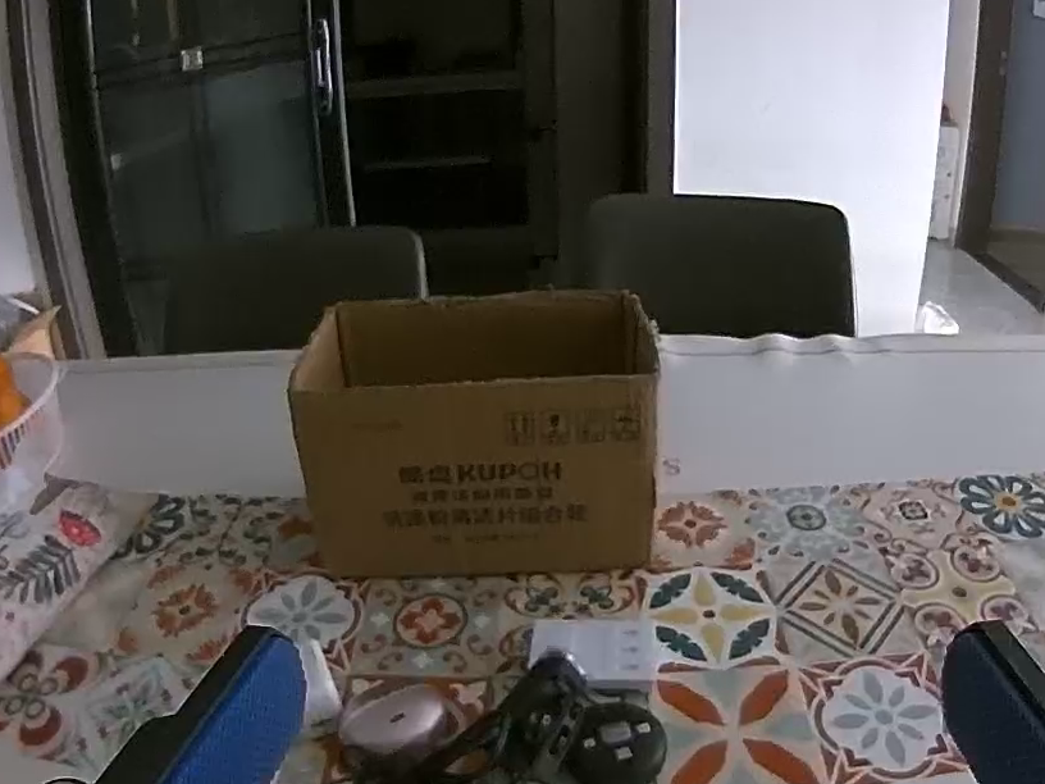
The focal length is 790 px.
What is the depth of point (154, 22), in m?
1.47
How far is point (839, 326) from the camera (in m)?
1.04
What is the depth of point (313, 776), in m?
0.38
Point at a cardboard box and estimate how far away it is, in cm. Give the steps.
Position in the image: (462, 434)
Edges: (296, 439), (655, 428)
Size in pixels = √((655 - 296)² + (439 - 428)²) = 359 px
Physical size ≈ 22.7 cm
Distance from the camera = focal length × physical size / size in pixels = 790 × 22.7 / 359 = 50.0 cm
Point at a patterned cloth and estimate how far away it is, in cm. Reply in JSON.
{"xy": [803, 614], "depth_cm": 50.6}
